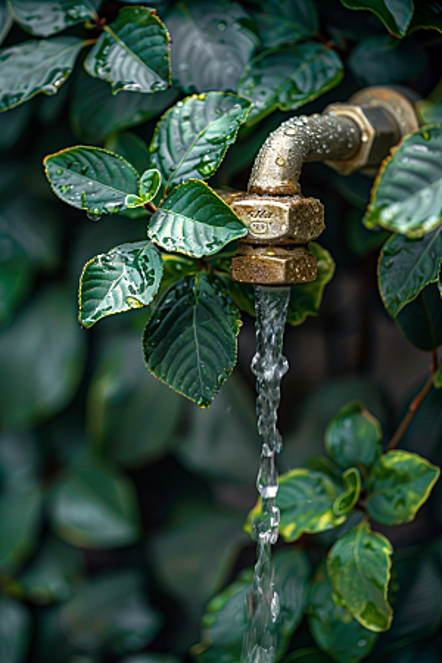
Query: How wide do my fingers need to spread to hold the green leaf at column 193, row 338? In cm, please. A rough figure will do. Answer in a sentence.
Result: I'd estimate 3 centimetres.
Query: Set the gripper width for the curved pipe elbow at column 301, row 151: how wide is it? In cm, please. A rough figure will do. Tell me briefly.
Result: 2 centimetres or so.
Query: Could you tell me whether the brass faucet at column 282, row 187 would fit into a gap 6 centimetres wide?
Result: yes
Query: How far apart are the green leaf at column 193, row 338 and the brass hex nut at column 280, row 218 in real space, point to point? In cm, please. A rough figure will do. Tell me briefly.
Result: Around 6 centimetres, point to point.
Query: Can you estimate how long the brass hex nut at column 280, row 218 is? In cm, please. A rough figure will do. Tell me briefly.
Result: Maybe 3 centimetres.
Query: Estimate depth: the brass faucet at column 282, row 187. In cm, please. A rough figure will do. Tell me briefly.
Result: 29 centimetres from the camera.
